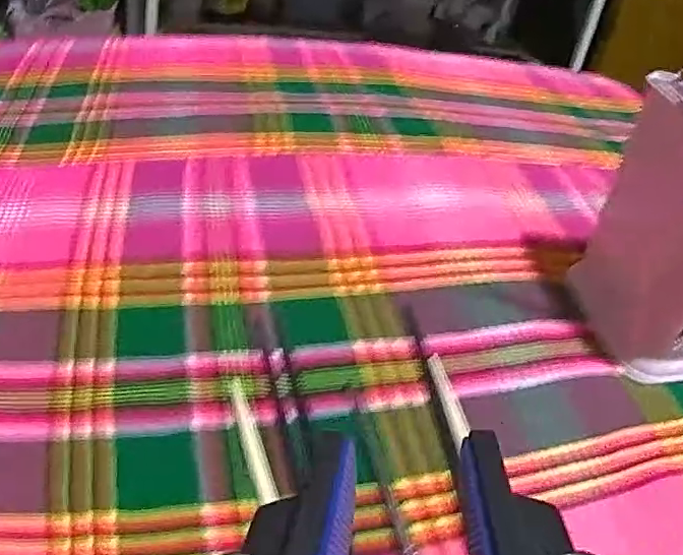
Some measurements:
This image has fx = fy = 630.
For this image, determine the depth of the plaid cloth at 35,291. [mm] 298 mm
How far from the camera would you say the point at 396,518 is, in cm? 23.7 cm
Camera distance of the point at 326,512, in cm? 9.5 cm
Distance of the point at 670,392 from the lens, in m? 0.307 m
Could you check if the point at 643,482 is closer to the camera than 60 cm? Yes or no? yes
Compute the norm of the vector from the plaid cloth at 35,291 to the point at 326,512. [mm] 258 mm
